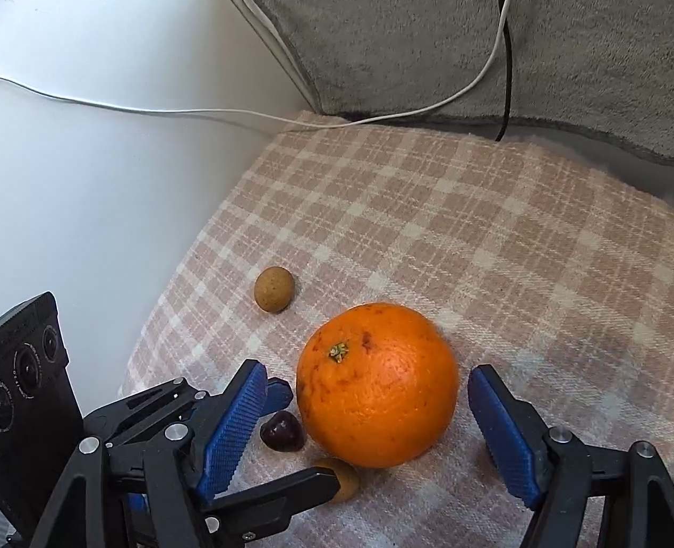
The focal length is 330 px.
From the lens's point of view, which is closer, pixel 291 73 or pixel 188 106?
pixel 188 106

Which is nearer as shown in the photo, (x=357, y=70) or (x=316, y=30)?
(x=316, y=30)

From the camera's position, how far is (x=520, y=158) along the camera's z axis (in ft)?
0.579

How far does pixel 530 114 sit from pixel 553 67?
4.4 centimetres

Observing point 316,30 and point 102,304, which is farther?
point 102,304

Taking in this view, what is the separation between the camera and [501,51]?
0.146 meters

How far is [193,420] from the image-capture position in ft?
0.262

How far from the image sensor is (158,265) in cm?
30.2

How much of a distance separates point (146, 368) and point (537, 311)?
1.057ft

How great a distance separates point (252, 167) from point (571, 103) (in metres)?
0.293

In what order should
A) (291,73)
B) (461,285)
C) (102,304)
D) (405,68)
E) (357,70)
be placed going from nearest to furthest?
(461,285), (405,68), (357,70), (102,304), (291,73)

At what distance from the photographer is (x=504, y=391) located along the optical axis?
87mm

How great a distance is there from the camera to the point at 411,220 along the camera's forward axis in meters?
0.200

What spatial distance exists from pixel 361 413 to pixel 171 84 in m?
0.306

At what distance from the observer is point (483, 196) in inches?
7.07

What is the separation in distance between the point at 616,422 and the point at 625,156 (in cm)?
15.5

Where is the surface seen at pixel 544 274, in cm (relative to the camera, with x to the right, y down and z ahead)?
(10.6, 0.0, 14.4)

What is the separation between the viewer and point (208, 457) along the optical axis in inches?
2.64

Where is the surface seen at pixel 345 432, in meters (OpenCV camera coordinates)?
(0.002, 0.060, 0.114)

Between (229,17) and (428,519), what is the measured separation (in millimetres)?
413

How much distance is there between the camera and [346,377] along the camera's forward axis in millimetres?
118

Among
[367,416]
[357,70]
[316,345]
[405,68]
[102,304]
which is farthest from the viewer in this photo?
[102,304]

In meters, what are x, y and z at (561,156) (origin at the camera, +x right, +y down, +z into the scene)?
(0.143, -0.078, 0.166)
